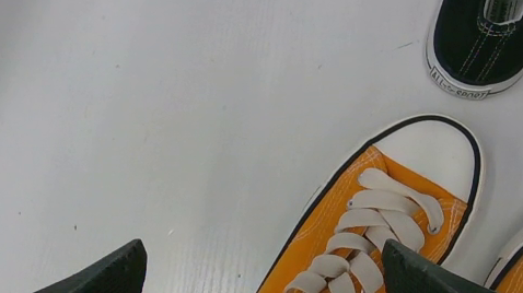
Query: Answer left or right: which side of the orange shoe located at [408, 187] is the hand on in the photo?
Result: Left
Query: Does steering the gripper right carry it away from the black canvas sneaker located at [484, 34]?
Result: No
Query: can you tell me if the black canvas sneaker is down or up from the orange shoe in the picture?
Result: Up
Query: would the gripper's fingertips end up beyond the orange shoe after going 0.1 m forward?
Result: Yes
